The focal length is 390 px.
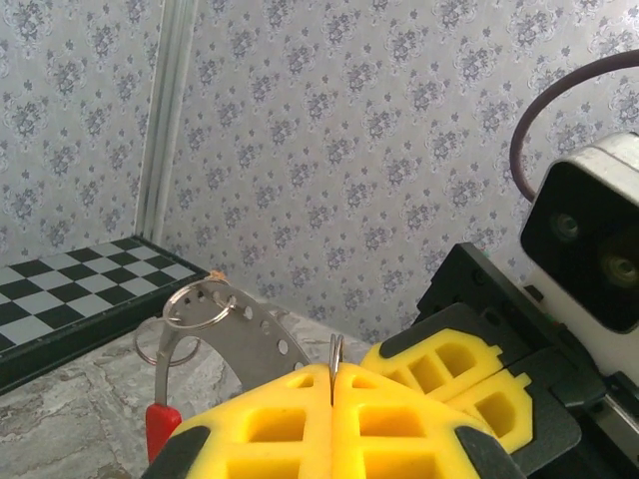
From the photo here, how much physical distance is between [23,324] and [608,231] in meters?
0.552

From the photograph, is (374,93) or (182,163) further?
(182,163)

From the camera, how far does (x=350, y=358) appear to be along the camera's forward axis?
0.636m

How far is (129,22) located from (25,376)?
1.864 feet

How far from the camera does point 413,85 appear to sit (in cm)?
64.6

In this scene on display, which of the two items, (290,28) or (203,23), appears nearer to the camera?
(290,28)

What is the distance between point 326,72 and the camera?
68.4 cm

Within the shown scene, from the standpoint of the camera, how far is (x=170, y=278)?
626mm

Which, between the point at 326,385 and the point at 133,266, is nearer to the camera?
the point at 326,385

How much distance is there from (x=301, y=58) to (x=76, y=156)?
1.378ft

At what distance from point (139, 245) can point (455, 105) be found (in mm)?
594

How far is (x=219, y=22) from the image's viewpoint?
0.721m

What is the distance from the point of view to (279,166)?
752 mm

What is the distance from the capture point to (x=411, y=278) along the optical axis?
0.721 m

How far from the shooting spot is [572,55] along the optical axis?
1.865ft

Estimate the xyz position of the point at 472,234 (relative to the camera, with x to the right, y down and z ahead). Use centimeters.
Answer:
(25.4, -1.1, 67.0)

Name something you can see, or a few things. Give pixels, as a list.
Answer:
- small silver split ring [336,353]

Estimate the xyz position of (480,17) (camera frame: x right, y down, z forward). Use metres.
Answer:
(0.240, -0.341, 0.594)
